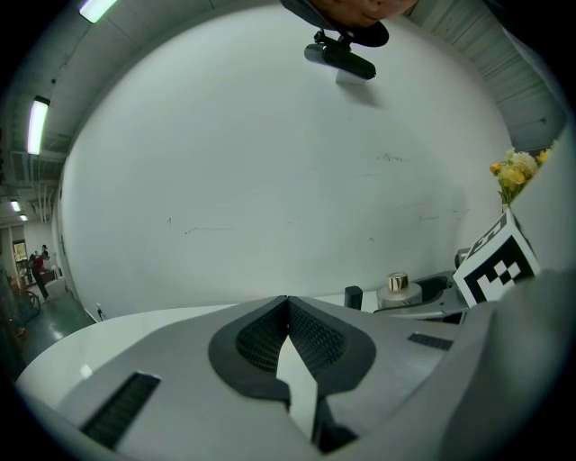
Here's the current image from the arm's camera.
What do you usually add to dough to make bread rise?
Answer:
Yeast
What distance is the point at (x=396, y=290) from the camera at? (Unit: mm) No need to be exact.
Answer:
143
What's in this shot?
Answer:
A fisheye view past gripper fingers shows a white table against a white wall, with a black-and-white marker cube and yellow flowers on the right and a room with ceiling lights on the left.
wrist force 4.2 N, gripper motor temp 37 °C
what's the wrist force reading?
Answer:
4.2 N
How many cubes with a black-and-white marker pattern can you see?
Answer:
There is one marker cube.
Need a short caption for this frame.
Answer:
Gripper view of a white workspace
